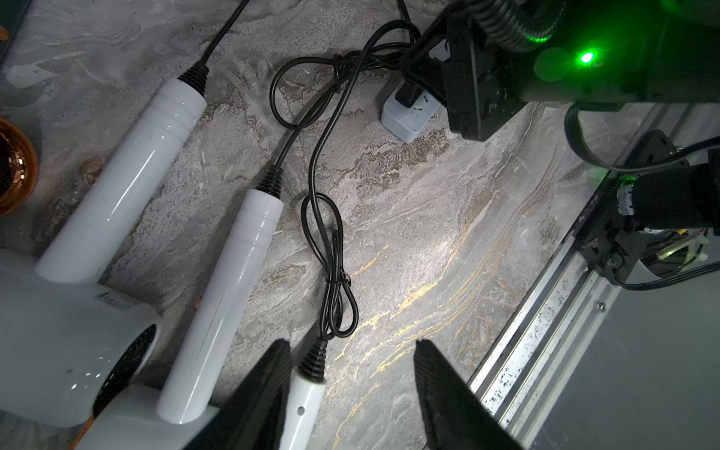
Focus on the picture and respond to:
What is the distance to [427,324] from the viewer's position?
25.8cm

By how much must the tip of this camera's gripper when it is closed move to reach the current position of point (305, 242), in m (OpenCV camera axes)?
(-0.048, -0.023, 0.149)

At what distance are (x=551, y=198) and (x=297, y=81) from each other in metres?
0.312

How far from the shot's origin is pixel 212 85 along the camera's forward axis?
0.797 ft

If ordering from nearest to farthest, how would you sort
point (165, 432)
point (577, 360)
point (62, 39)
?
point (165, 432), point (62, 39), point (577, 360)

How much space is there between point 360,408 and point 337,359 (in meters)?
0.048

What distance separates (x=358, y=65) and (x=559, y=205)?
0.903 feet

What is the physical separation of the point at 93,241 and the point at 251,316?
0.410 ft

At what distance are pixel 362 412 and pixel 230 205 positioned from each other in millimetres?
221

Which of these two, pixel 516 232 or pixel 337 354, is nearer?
pixel 337 354

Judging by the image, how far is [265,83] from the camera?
25.2cm

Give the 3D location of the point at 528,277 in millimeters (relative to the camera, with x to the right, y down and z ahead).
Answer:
(194, 69, 282)

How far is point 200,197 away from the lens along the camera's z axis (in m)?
0.232

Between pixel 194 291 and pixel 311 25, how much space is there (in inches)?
10.69

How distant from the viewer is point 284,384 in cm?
9.0

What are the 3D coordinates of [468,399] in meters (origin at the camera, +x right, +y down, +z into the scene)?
(0.029, 0.045, 0.064)

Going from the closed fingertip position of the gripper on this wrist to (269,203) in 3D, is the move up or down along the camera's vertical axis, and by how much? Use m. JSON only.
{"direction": "up", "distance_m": 0.058}

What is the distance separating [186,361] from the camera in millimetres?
185

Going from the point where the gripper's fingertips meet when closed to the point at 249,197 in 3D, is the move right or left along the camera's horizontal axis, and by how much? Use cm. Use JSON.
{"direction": "left", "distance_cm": 8.8}

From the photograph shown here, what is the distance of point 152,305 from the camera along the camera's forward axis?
218mm

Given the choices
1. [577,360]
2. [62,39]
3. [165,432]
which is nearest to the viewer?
[165,432]

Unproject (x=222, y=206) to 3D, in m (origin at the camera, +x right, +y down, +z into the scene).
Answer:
(-0.123, -0.005, 0.234)

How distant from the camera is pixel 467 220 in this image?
10.85 inches

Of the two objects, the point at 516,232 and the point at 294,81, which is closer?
the point at 294,81

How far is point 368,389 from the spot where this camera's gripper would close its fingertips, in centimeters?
18.3

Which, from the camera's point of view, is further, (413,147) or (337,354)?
(413,147)

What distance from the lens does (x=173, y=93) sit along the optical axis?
206mm
